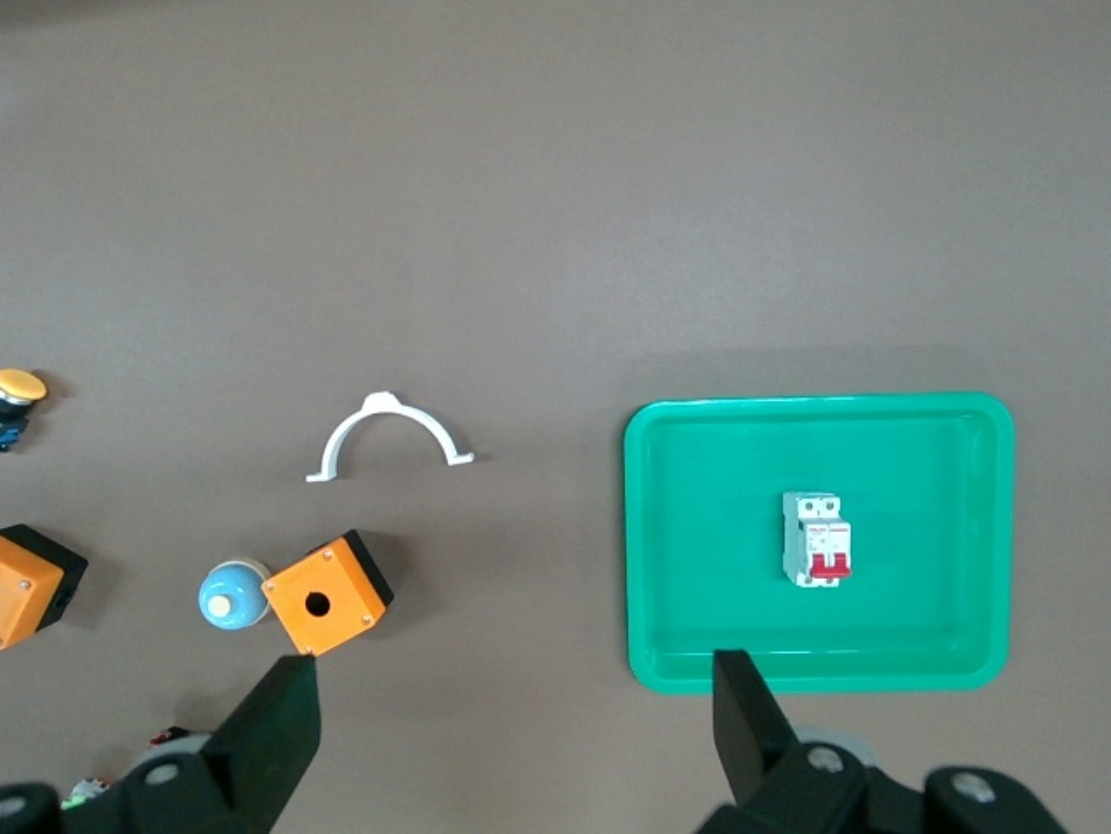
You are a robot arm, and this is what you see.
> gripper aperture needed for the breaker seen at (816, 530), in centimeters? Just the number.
5.6
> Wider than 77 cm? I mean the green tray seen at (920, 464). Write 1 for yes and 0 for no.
0
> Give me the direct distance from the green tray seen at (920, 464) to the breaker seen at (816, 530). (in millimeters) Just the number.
135
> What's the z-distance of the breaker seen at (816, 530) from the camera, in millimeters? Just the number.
546
